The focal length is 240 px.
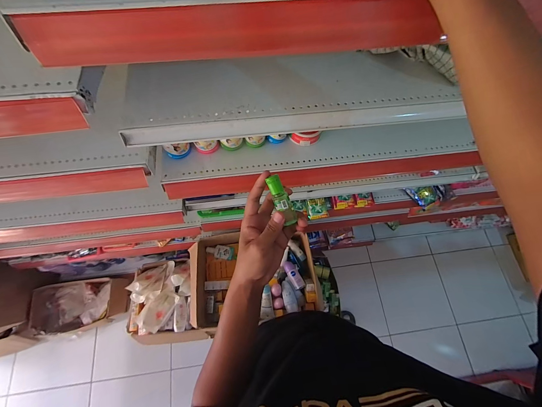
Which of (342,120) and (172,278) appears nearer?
(342,120)

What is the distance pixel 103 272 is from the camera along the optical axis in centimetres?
129.5

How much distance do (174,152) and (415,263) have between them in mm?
1548

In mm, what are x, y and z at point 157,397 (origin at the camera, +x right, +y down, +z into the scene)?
(-708, 1207, 1490)

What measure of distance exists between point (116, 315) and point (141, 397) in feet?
2.031

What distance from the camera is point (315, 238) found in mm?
1377

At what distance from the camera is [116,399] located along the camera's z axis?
136.9 cm

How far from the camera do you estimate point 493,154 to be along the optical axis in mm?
234

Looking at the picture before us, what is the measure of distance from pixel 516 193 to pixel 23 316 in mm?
1825

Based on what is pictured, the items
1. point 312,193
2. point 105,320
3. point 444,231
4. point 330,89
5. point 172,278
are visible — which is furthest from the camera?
point 444,231

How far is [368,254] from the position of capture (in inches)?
59.06

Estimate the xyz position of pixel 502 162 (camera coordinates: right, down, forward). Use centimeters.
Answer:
(22.2, -3.9, 23.0)

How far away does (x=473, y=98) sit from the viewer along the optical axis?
0.226m

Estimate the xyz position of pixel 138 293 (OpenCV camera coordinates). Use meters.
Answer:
(-0.565, 0.382, 1.017)

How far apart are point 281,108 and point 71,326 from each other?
1625 mm

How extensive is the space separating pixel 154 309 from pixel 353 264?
3.747ft

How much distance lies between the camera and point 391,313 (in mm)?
1394

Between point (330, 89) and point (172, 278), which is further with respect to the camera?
point (172, 278)

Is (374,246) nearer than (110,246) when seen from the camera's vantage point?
No

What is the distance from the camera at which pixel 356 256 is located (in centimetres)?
152.0

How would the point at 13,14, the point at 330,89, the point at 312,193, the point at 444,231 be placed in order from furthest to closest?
the point at 444,231 > the point at 312,193 > the point at 330,89 > the point at 13,14

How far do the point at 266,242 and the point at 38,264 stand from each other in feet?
4.356

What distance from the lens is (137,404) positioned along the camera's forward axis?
1428mm
